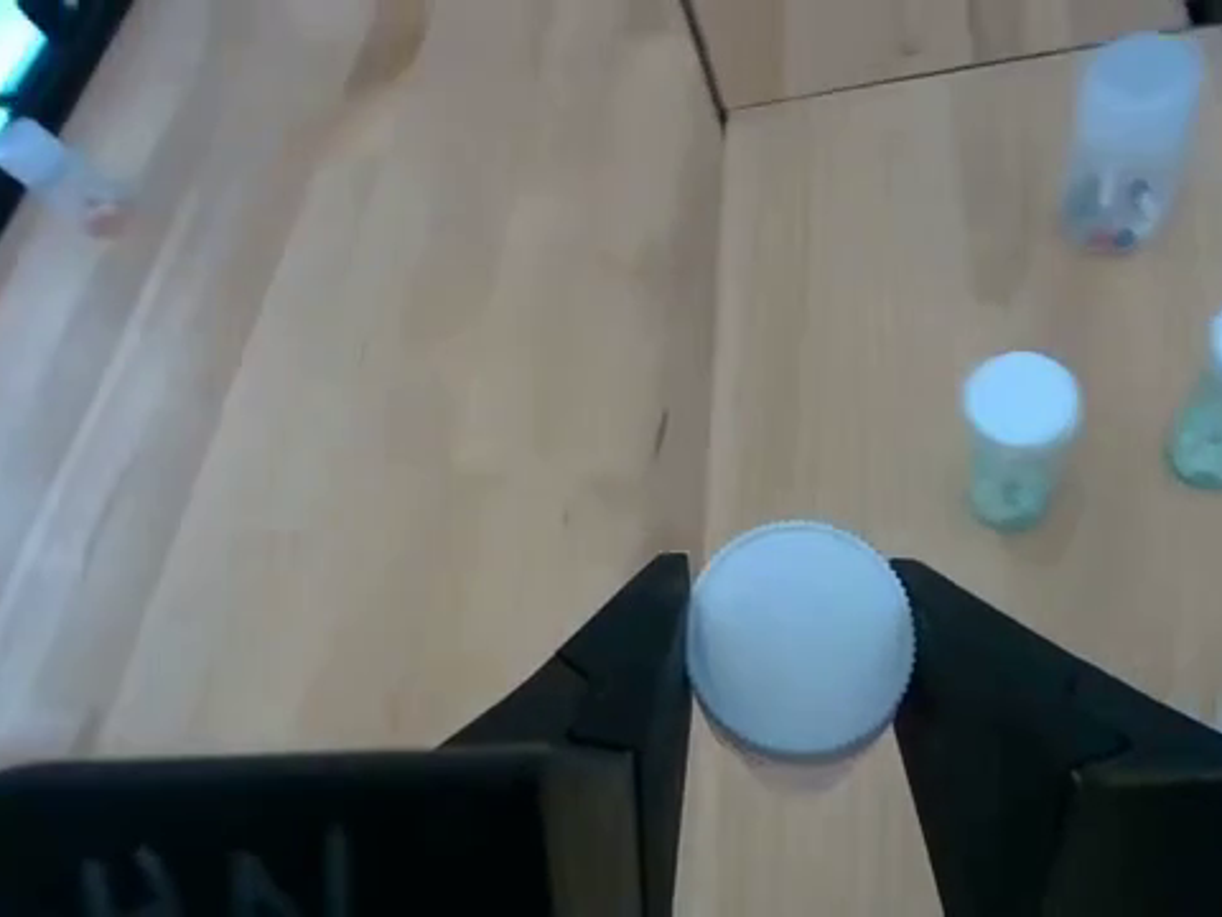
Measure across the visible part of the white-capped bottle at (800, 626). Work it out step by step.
True size ≈ 2.8 cm
Endpoints: (800, 520), (800, 765)
Size in pixels = 765 - 520 = 245 px
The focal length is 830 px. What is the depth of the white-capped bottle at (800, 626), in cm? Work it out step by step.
Depth = focal length * true size / size in pixels = 830 * 2.8 / 245 = 9.5 cm
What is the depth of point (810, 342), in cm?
29.8
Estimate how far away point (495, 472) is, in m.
0.363
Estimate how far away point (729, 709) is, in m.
0.091
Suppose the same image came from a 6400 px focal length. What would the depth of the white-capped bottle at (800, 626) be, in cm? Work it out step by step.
Depth = focal length * true size / size in pixels = 6400 * 2.8 / 245 = 73.1 cm
